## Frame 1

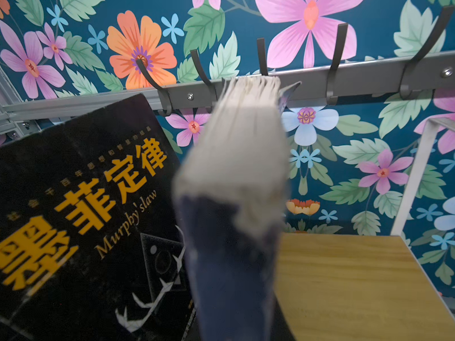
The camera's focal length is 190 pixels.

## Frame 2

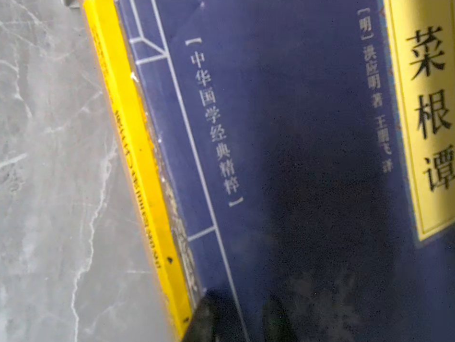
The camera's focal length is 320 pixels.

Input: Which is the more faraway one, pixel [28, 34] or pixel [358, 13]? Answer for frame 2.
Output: Ranking pixel [28, 34] and pixel [358, 13] by depth, the farther comes out as pixel [28, 34].
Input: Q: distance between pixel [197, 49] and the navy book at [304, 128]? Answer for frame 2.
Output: The actual distance between pixel [197, 49] and the navy book at [304, 128] is close to 4.1 centimeters.
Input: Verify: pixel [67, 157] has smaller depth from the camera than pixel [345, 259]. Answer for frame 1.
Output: yes
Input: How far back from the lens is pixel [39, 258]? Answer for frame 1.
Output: Pixel [39, 258] has a depth from the camera of 10.0 centimeters.
